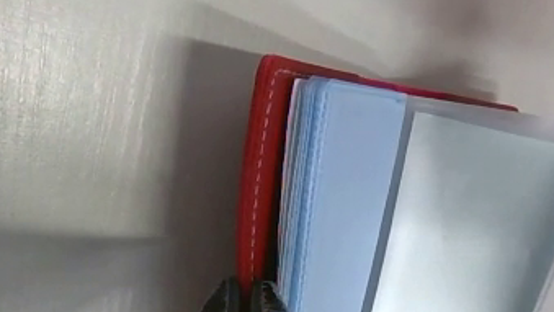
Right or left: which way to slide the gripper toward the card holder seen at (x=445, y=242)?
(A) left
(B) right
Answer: B
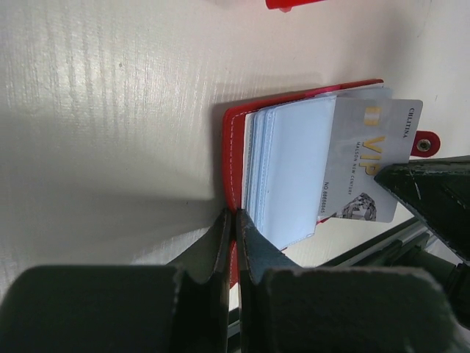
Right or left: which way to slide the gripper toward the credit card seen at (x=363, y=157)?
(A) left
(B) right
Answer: B
